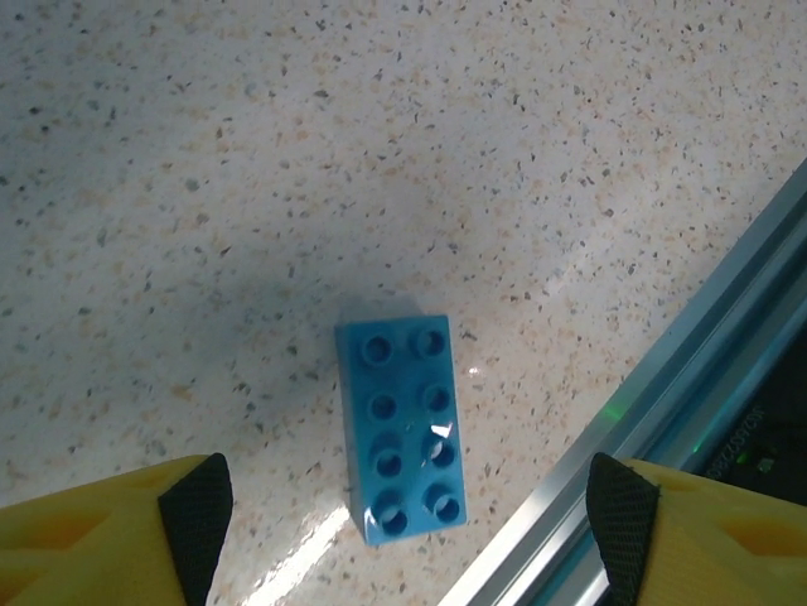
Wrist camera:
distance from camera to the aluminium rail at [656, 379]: 196 mm.
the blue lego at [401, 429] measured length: 62 mm.
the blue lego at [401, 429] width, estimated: 33 mm.
